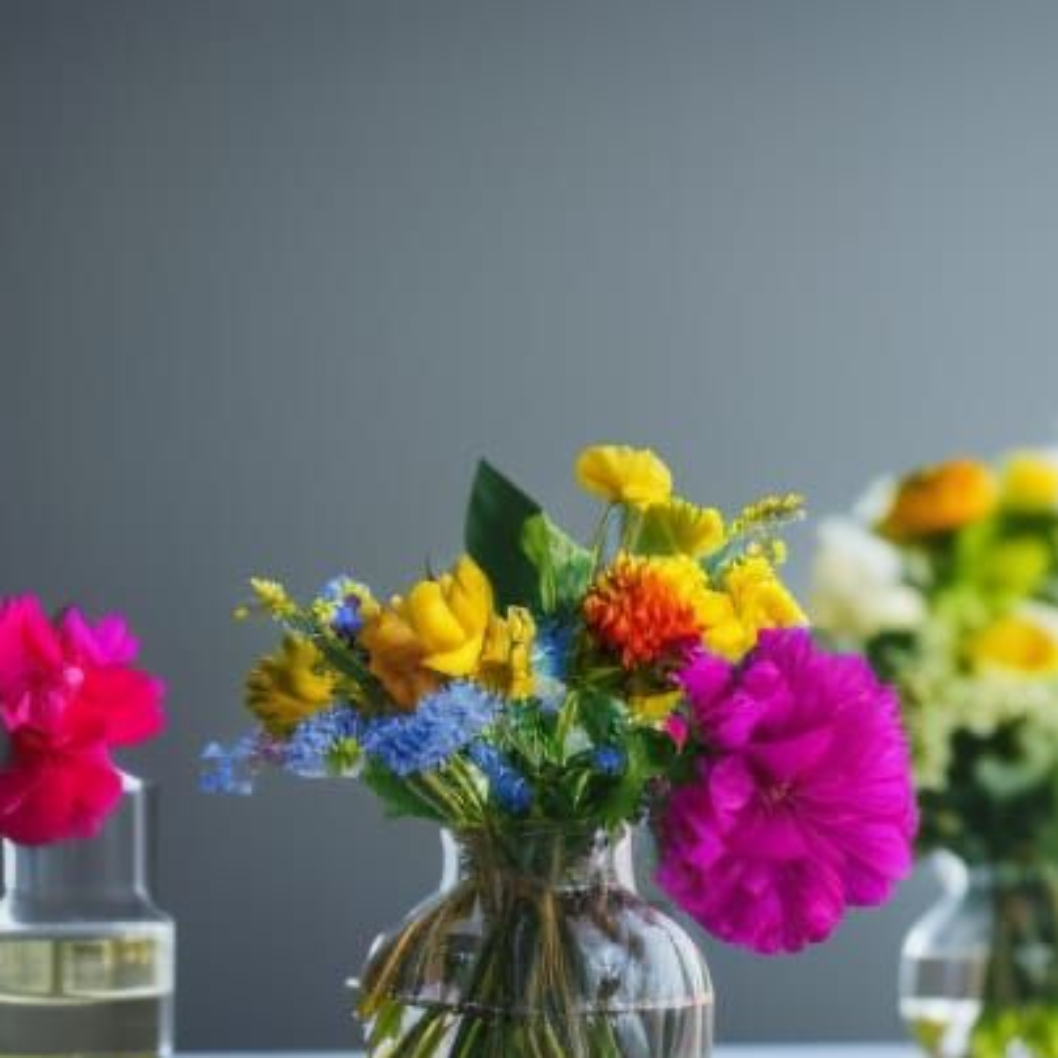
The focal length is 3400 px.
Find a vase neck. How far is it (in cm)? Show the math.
Location: (540, 857)
Edges: (446, 855), (629, 860)
Span in pixels = √((629 - 446)² + (860 - 855)²) = 183 px
Actual span ≈ 6.9 cm
Distance = focal length × actual span / span in pixels = 3400 × 6.9 / 183 = 128.2 cm
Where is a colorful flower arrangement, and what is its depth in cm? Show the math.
Location: (603, 703)
Edges: (257, 608), (907, 776)
Span in pixels = √((907 - 257)² + (776 - 608)²) = 671 px
Actual span ≈ 24.5 cm
Distance = focal length × actual span / span in pixels = 3400 × 24.5 / 671 = 124.1 cm
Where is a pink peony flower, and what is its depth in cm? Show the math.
Location: (786, 794)
Edges: (763, 951), (810, 635)
Span in pixels = √((810 - 763)² + (951 - 635)²) = 319 px
Actual span ≈ 11.6 cm
Distance = focal length × actual span / span in pixels = 3400 × 11.6 / 319 = 123.6 cm
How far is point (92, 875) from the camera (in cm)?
141.7
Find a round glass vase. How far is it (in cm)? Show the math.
Location: (538, 1001)
Edges: (362, 975), (711, 1027)
Span in pixels = √((711 - 362)² + (1027 - 975)²) = 353 px
Actual span ≈ 13.2 cm
Distance = focal length × actual span / span in pixels = 3400 × 13.2 / 353 = 127.1 cm
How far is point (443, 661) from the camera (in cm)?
121.6
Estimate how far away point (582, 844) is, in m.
1.278
